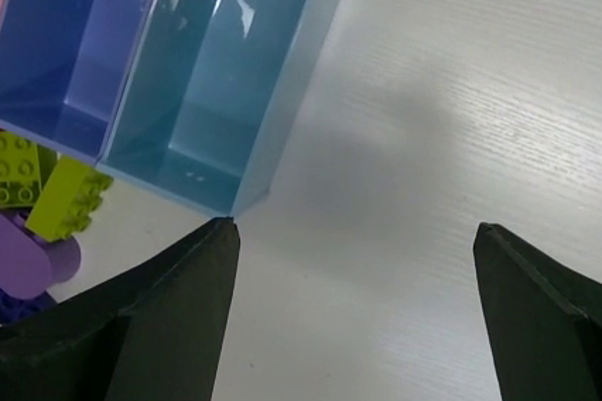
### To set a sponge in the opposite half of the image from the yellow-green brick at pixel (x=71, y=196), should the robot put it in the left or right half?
right

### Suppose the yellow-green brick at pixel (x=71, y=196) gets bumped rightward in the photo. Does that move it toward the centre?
yes

